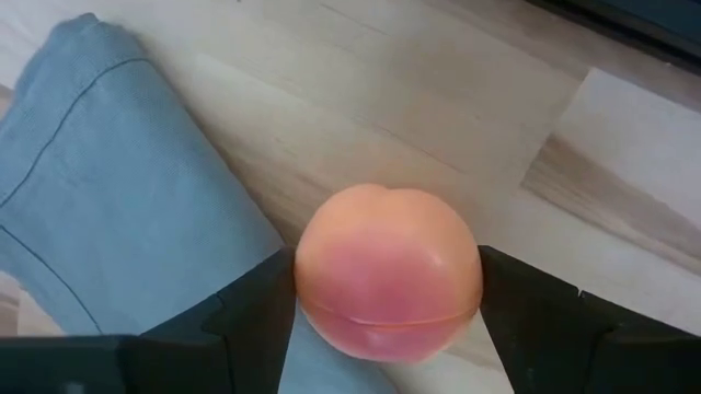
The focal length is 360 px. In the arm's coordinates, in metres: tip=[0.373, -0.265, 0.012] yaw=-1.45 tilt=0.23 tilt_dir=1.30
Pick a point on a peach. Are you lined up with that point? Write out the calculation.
Peach: at (389, 275)
Spot straight below the gripper: (386, 258)
Gap right in the picture ≈ 0.003 m
Gap up in the picture ≈ 0.007 m, ignoring height (the point only appears below the landing spot because of the viewpoint)
Picture right, in the arm's axes = (cos(yaw), sin(yaw)) = (cos(-1.45), sin(-1.45)) = (0.121, -0.993)
Picture up, in the arm's axes = (-sin(yaw), cos(yaw)) = (0.993, 0.121)
Move = gap right × picture right + gap up × picture up = 0.003 × (0.121, -0.993) + 0.007 × (0.993, 0.121) = (0.007, -0.002) m
New position = tip + move = (0.373, -0.265) + (0.007, -0.002) = (0.380, -0.267) m
Length of the move = √(0.007² + (-0.002)²) = 0.007 m
Lined up (within 0.02 m)? 0.007 < 0.02, so yes
